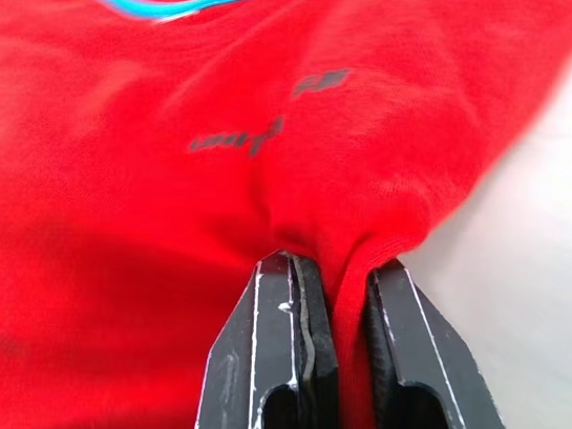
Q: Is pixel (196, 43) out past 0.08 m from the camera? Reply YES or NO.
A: YES
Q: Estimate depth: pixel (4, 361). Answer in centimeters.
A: About 9.6 cm
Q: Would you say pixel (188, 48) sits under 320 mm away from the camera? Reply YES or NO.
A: YES
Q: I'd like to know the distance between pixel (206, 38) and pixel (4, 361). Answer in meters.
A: About 0.128 m
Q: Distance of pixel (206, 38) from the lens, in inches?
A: About 6.3 in
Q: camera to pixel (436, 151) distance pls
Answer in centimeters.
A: About 9.0 cm
